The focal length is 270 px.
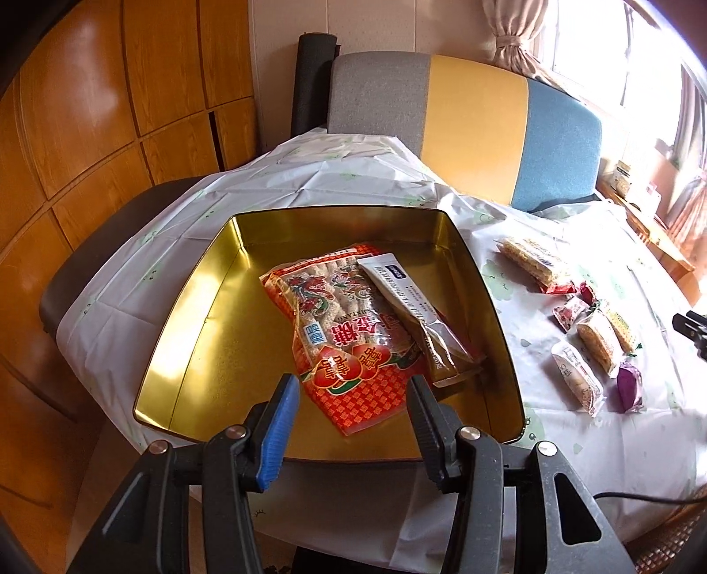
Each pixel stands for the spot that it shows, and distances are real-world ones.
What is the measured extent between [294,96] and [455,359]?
4.031 feet

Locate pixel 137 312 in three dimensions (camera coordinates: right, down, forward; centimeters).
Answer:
(-28.0, 0.5, 27.6)

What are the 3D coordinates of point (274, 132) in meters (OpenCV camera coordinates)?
(-0.408, -0.934, 1.177)

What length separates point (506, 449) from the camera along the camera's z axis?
0.069 metres

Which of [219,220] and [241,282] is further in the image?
[219,220]

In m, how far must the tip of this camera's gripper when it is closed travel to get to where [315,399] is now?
0.081

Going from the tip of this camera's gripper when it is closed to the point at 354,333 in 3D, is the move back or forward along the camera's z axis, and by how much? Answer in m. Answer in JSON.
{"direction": "forward", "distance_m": 0.099}

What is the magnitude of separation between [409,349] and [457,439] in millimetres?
153

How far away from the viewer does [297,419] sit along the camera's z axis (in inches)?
7.75

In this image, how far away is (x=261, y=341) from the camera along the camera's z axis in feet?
0.813

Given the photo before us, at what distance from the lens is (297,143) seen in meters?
0.723

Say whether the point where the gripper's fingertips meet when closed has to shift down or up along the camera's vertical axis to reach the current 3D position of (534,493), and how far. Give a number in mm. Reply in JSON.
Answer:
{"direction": "down", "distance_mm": 17}

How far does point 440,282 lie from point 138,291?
0.405 meters

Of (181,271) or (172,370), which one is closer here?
(172,370)

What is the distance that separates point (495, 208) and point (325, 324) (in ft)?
1.264

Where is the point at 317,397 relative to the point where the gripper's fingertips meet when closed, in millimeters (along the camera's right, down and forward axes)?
(-25, 32, 65)

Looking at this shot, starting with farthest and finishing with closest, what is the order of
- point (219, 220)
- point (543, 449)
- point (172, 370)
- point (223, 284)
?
point (219, 220) → point (223, 284) → point (172, 370) → point (543, 449)

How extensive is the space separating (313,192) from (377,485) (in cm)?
44.4

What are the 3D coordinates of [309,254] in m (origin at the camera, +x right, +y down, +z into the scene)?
(-0.051, -0.067, 0.331)

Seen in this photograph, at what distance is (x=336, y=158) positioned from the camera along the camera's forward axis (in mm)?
600

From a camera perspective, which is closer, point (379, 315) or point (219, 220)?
point (379, 315)

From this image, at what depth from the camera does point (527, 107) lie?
0.612m

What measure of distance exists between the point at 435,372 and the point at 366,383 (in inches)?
2.11

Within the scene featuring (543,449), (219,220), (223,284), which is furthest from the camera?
(219,220)

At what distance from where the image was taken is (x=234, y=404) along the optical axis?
20.5 cm

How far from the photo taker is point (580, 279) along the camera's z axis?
1.045 ft

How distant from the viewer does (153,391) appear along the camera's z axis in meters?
0.168
